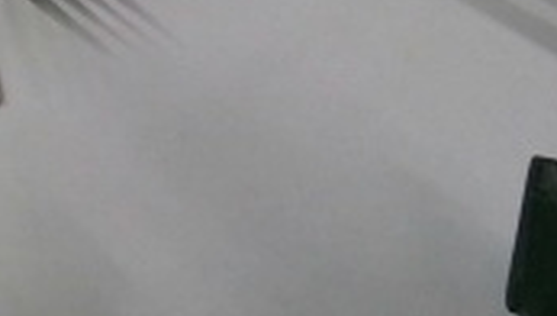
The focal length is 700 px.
Prompt: What's the distance from my viewpoint to pixel x=185, y=266? Round it.
Response: About 14 centimeters

Prompt: Are the camera and pixel x=246, y=298 separated by more than 7 centimeters? (Y/N)
Response: Y

Prompt: I want to know how far pixel x=333, y=30 is from the camera. Round it.
Response: About 18 centimeters

Prompt: What is the depth value of pixel x=98, y=172? Round it.
Response: About 15 centimeters

